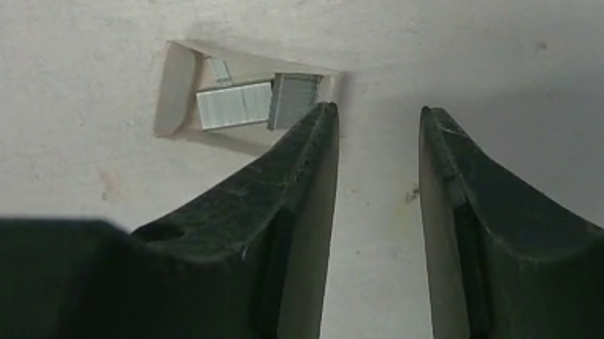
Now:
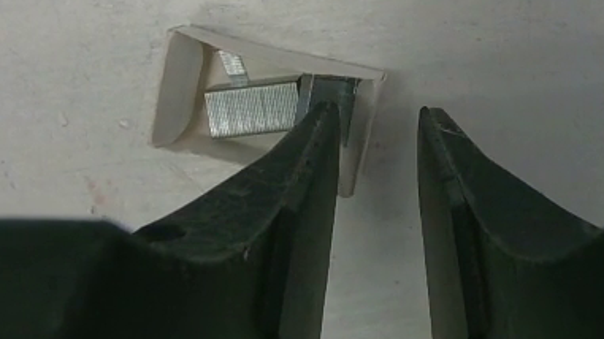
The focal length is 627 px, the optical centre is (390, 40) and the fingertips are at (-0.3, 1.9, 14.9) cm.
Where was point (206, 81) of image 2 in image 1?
[198, 83]
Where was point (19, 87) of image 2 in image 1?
[45, 94]
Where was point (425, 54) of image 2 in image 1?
[376, 58]
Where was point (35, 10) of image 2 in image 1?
[59, 30]
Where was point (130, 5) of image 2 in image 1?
[136, 24]
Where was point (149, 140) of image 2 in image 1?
[151, 134]
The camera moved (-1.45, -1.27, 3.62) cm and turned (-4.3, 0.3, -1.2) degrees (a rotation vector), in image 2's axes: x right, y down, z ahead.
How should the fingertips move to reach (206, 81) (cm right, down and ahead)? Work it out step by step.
Match in image 1: (198, 83)
Lens distortion: small
With the camera's turn undone = (198, 83) rotated by (4.3, -0.3, 1.2) degrees = (194, 32)
Disparity in y = 32 - 81 = -49 px
Pixels from centre = 32 - 40 = -8 px
Depth = (focal length · move down - pixels from centre · move ahead) / disparity = (627 · (-1.27) - (-8) · 3.62) / (-49) = (-796.29 - (-28.96)) / (-49) = -767.33 / (-49) = 15.7 cm
Right of the camera = (x - centre x) · depth / focal length = (206 - 390) · 15.7 / 627 = -4.6 cm
Down from the camera = (y - centre y) · depth / focal length = (81 - 40) · 15.7 / 627 = 1.0 cm
From the fingertips = (right, down, depth) - fingertips = (-4.6, 1.0, 15.7) - (-0.3, 1.9, 14.9) = (-4.3, -0.9, 0.8) cm
Would the fingertips close on that exact spot? maybe
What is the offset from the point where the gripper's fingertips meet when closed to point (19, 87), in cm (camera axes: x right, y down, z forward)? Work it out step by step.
Match in image 1: (45, 94)
Lens distortion: small
With the camera's turn undone = (45, 94) rotated by (4.3, -0.3, 1.2) degrees = (41, 40)
Disparity in y = 40 - 87 = -47 px
Pixels from centre = 40 - 40 = 0 px
Depth = (focal length · move down - pixels from centre · move ahead) / disparity = (627 · (-1.27) - 0 · 3.62) / (-47) = (-796.29 - 0) / (-47) = -796.29 / (-47) = 16.9 cm
Right of the camera = (x - centre x) · depth / focal length = (19 - 390) · 16.9 / 627 = -10.0 cm
Down from the camera = (y - centre y) · depth / focal length = (87 - 40) · 16.9 / 627 = 1.3 cm
From the fingertips = (right, down, depth) - fingertips = (-10.0, 1.3, 16.9) - (-0.3, 1.9, 14.9) = (-9.7, -0.6, 2.0) cm
Would the fingertips close on that exact spot? no
